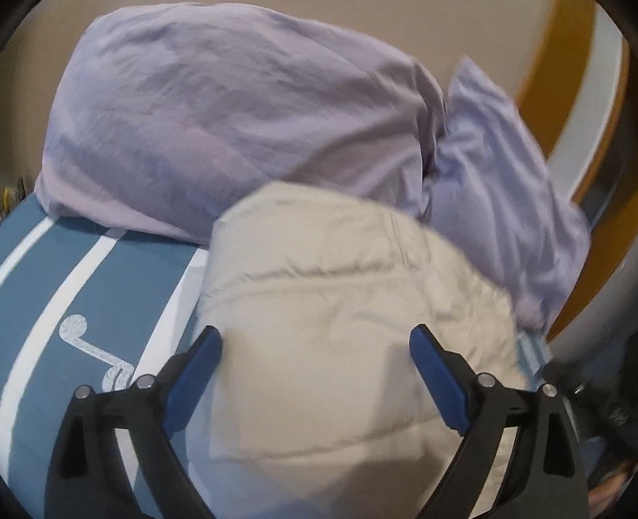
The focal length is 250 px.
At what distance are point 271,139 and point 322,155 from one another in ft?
0.186

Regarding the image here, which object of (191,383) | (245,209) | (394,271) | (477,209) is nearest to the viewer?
(191,383)

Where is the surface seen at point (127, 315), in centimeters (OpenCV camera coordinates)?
(-18.4, 5.4, 19.0)

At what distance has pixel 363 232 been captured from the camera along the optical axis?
0.574 feet

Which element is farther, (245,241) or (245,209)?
(245,209)

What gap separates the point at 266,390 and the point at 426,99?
1.233 feet

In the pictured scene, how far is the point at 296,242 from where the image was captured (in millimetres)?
160

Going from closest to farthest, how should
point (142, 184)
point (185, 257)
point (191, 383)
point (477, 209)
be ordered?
1. point (191, 383)
2. point (142, 184)
3. point (185, 257)
4. point (477, 209)

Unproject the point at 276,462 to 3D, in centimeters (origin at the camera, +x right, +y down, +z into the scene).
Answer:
(-1.8, 8.9, 8.5)

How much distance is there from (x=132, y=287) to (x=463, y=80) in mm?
515

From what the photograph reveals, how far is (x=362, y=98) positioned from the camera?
24.0cm

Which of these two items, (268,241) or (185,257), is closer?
(268,241)

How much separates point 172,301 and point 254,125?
196 mm

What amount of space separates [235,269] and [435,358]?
0.401 feet

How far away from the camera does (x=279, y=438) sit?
92 millimetres

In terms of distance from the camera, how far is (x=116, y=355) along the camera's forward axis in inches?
6.23

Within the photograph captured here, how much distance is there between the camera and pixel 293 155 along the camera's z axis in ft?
0.800

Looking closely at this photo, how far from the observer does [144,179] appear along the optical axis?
0.224 m

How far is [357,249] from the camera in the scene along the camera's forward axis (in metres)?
0.163

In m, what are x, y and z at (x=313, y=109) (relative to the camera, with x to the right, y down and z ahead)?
(-0.005, -0.157, 0.235)

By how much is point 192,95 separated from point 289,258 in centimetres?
20.7

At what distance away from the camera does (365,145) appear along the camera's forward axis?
10.87 inches

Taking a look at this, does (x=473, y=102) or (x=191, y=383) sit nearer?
(x=191, y=383)
